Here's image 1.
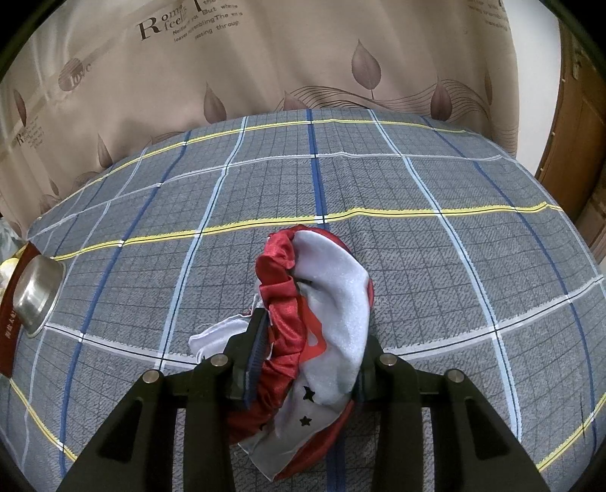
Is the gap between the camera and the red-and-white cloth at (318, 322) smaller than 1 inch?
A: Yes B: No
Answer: B
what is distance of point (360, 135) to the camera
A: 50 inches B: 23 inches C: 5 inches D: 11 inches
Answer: D
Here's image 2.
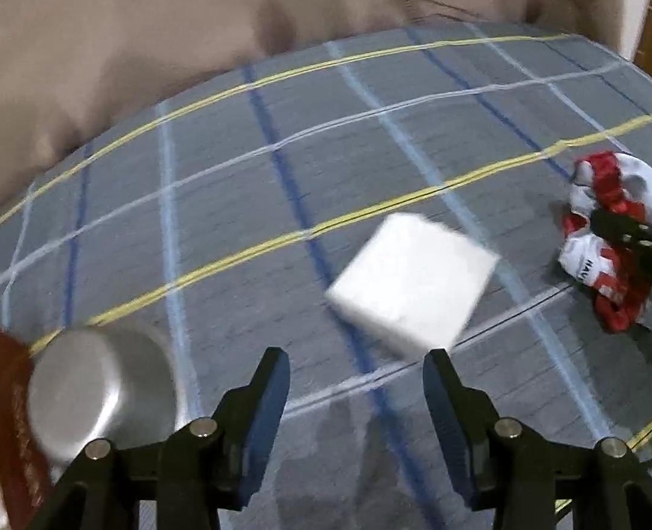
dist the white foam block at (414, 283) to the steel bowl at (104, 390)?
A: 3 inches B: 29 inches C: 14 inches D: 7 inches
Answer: D
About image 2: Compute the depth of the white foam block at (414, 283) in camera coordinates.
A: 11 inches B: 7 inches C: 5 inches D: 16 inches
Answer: B
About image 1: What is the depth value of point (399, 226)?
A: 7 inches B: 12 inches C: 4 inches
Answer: A
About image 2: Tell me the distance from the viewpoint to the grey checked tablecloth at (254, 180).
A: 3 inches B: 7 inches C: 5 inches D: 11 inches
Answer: D
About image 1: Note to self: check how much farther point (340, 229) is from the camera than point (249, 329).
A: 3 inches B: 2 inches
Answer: A
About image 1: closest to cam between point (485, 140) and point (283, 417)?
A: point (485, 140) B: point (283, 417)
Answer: B
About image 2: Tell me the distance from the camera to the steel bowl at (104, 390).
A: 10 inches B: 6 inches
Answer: B
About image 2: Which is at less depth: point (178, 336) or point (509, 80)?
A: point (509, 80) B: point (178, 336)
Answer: B
